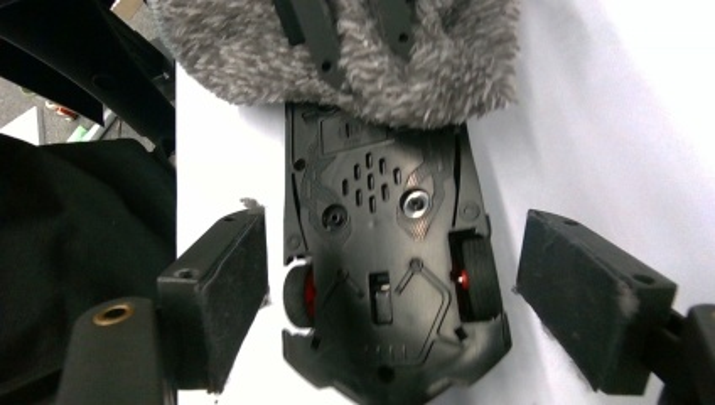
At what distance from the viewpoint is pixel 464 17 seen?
115mm

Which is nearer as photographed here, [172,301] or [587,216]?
[172,301]

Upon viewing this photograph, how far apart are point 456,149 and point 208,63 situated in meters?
0.094

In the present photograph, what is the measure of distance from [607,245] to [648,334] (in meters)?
0.018

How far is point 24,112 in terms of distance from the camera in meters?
1.463

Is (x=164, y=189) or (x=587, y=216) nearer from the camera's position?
(x=587, y=216)

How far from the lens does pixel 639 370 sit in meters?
0.064

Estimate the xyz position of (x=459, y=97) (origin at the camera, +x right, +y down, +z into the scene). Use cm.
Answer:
(2.7, -2.8, 9.7)

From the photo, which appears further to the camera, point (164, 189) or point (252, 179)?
point (164, 189)

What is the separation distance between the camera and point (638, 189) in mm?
125

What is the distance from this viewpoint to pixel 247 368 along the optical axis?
0.479 feet

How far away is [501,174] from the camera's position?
141mm

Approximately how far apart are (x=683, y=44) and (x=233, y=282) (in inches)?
6.93

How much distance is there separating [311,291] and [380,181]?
42mm

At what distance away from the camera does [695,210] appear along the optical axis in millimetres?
118

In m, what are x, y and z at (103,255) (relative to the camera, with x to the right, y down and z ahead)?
(-0.175, 0.037, 0.252)

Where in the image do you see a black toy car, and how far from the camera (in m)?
[392,262], 0.110 m

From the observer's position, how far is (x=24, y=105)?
1478 mm
